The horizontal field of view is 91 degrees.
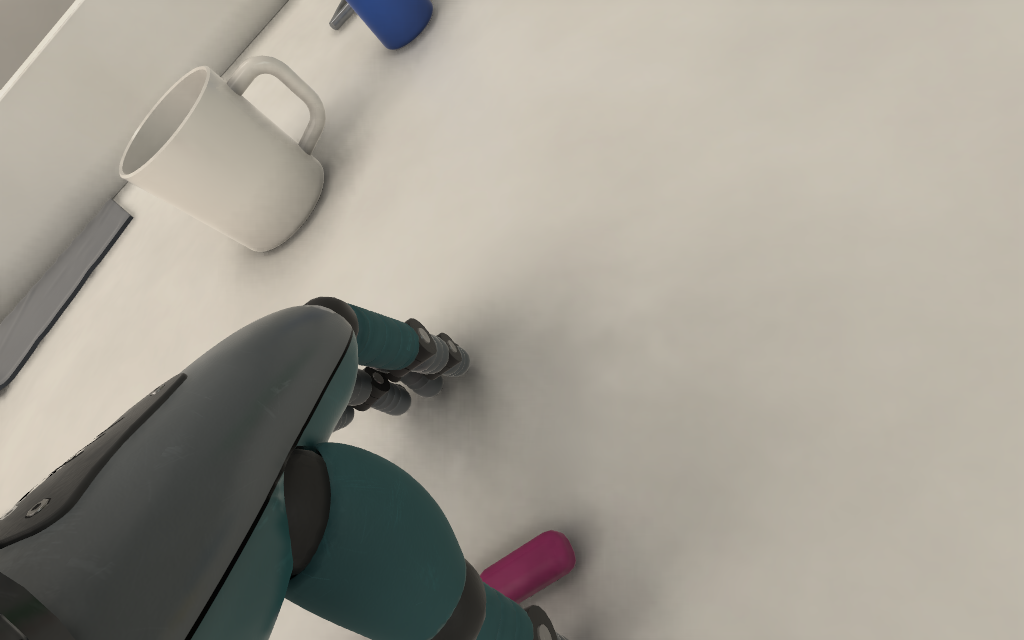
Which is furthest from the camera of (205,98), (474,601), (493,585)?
(205,98)

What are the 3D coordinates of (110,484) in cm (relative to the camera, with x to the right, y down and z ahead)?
(-5.7, 2.3, 7.2)

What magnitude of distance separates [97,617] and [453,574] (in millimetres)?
63

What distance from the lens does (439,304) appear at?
0.854 ft

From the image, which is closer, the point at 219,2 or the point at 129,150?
the point at 129,150

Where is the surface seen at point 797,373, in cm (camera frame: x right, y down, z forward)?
(9.0, 1.7, 16.1)

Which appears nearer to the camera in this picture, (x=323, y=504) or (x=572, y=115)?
(x=323, y=504)

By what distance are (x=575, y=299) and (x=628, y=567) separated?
4.11 inches

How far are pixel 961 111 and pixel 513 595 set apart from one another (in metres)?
0.22

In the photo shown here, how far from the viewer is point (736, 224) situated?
19.3cm

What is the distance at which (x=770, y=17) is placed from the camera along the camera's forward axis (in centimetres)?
22.8

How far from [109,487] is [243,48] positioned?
74.8 centimetres

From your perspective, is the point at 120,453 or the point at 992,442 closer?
the point at 120,453

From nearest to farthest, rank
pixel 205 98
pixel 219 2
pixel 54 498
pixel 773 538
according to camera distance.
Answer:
pixel 54 498 → pixel 773 538 → pixel 205 98 → pixel 219 2

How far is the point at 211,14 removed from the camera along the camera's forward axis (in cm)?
61.8

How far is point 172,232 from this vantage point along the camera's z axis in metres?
0.51

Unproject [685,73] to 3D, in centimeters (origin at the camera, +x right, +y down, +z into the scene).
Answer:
(8.2, -11.7, 24.0)

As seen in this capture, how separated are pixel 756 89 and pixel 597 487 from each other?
6.96 inches

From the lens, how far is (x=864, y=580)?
13.2cm

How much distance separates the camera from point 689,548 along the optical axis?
15.6 centimetres

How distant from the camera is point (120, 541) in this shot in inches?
2.56

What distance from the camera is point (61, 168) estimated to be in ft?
2.08

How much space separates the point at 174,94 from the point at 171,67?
0.37m
